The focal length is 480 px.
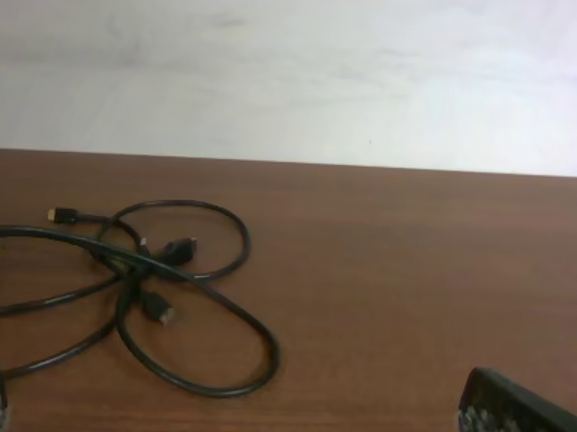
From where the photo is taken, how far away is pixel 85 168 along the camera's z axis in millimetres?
572

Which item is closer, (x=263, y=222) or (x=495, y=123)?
(x=263, y=222)

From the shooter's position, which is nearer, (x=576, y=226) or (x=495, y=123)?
(x=576, y=226)

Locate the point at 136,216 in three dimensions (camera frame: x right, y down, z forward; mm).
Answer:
(-158, 1, 480)

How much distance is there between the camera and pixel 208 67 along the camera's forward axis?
570 millimetres

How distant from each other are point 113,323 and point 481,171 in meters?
0.511

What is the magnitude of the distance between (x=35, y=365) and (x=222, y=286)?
0.154 meters

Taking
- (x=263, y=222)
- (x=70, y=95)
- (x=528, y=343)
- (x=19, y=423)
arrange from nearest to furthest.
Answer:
(x=19, y=423), (x=528, y=343), (x=263, y=222), (x=70, y=95)

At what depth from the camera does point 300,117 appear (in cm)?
60.5

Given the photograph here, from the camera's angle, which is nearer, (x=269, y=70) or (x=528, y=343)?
(x=528, y=343)

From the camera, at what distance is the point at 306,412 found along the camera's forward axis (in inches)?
11.59

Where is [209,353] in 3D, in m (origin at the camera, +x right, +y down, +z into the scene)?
(-0.056, 0.097, 0.328)

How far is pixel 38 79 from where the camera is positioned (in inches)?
22.31

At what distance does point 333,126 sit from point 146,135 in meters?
0.242

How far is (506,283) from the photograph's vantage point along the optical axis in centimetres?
43.3

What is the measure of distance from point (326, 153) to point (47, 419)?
45.8 centimetres

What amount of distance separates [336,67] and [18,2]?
381mm

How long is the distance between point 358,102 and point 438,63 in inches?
3.97

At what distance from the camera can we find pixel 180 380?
0.983ft

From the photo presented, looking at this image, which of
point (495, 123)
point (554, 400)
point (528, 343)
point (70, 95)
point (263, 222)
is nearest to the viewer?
point (554, 400)

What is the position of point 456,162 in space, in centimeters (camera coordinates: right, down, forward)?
(21.7, -7.0, 64.3)

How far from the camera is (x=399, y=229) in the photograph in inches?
19.68

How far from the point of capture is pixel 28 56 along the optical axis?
552mm
